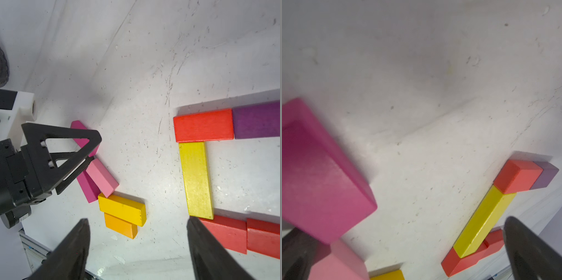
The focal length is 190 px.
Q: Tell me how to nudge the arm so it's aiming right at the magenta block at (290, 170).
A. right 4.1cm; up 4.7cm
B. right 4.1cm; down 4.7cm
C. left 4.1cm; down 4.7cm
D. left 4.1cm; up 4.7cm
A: D
